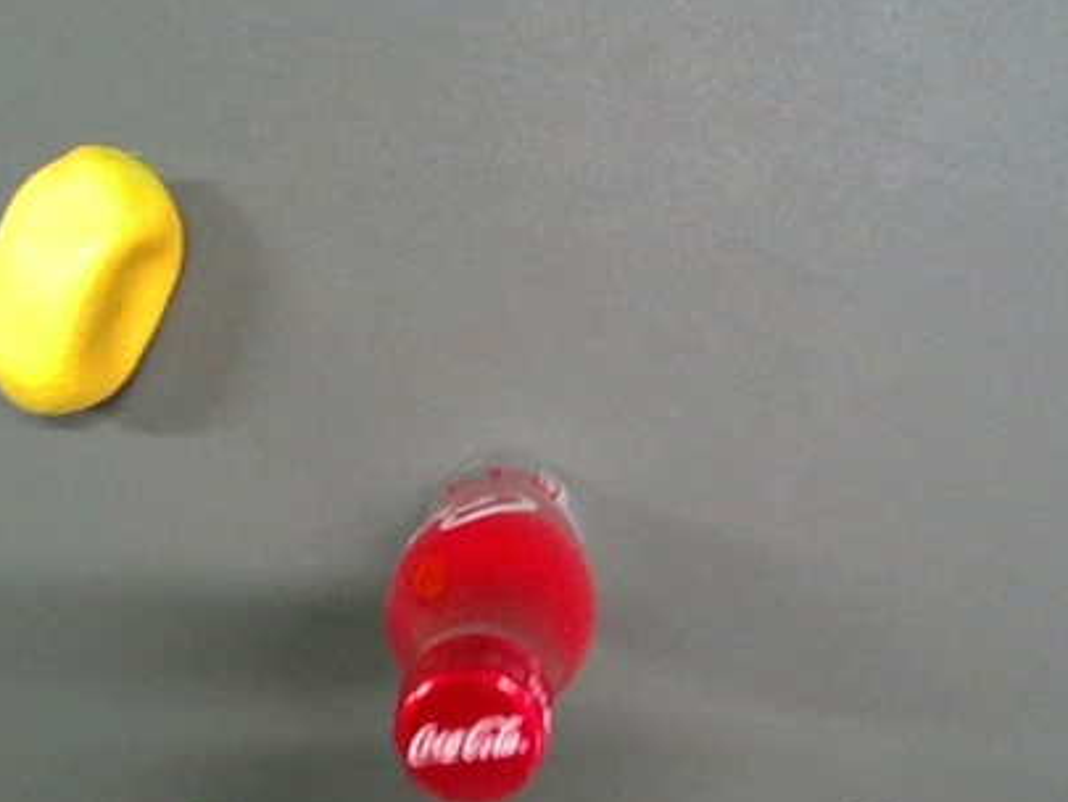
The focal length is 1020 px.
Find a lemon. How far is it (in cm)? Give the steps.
Location: (77, 280)
Opposite edges: (21, 408), (130, 154)
Apparent span = sqrt((130 - 21)^2 + (408 - 154)^2) = 276 px
True span ≈ 8.1 cm
Distance = focal length * true span / apparent span = 1020 * 8.1 / 276 = 29.9 cm
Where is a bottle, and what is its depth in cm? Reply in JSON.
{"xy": [489, 597], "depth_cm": 20.8}
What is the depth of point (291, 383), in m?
0.34
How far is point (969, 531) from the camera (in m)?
0.37
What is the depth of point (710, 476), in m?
0.35
